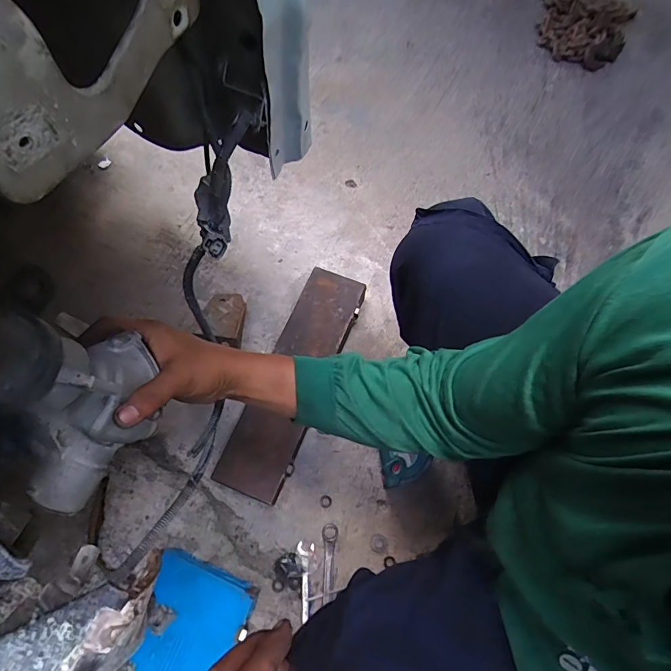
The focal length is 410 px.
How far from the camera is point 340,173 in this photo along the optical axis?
1027mm

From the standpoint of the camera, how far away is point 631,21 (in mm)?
1395

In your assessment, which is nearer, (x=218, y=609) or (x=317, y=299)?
(x=218, y=609)

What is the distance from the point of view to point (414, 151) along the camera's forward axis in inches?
42.46

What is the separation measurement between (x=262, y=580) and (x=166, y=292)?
57.2 cm

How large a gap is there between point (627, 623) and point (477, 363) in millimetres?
182

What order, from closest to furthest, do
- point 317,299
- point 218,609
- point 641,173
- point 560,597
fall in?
point 560,597 → point 218,609 → point 317,299 → point 641,173

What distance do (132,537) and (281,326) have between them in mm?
433

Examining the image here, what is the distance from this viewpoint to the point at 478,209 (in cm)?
45.4

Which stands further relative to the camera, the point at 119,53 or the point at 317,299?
the point at 317,299

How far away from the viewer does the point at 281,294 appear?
33.89 inches

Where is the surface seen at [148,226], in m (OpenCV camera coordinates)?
(-0.429, -0.249, 0.945)

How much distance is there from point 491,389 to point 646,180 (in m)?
1.088

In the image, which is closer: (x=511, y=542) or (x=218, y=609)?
(x=511, y=542)

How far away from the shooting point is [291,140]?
440mm

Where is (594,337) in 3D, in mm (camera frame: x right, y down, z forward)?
(153, 1, 244)

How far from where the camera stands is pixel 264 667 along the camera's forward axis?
0.723 feet

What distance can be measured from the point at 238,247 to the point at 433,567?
2.396ft

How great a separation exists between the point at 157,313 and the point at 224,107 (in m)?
0.551

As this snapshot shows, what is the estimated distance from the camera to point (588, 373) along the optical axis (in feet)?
0.807

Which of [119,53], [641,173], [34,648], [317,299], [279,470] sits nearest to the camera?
[34,648]

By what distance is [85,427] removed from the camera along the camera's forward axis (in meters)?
0.325

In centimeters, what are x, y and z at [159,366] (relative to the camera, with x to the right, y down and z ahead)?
(-15.5, 2.7, 36.1)
